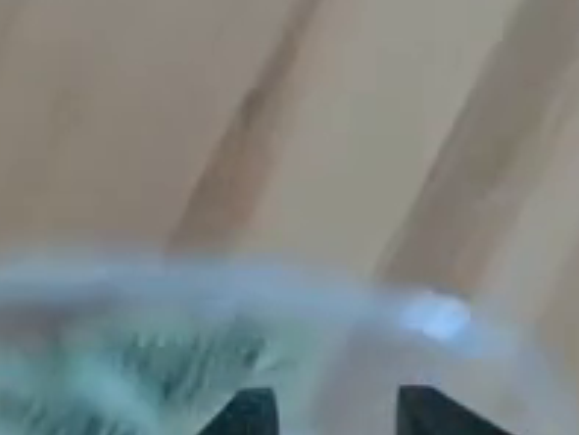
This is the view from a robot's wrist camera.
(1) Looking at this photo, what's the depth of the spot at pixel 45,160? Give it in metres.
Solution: roughly 0.181 metres
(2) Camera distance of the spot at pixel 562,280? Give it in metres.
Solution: roughly 0.238 metres
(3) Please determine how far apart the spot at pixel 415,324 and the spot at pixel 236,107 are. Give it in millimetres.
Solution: roughly 67 millimetres
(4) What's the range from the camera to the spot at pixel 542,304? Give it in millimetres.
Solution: roughly 236 millimetres
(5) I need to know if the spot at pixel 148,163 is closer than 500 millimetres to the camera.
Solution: yes
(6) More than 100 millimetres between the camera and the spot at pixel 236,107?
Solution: yes
